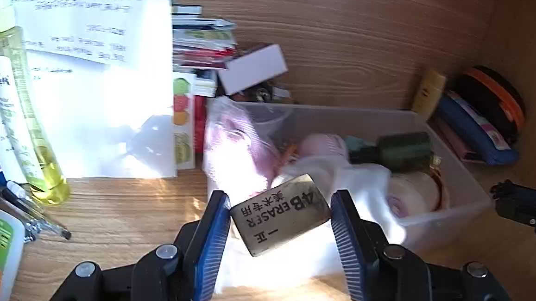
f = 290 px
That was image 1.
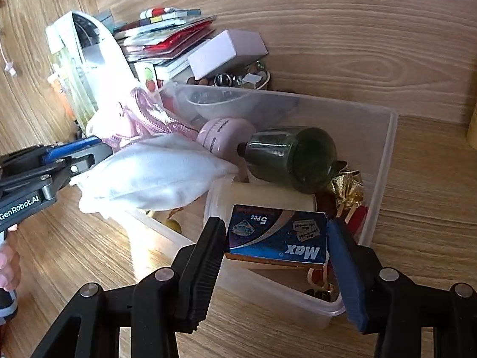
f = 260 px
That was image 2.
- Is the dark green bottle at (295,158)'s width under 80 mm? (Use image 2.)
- yes
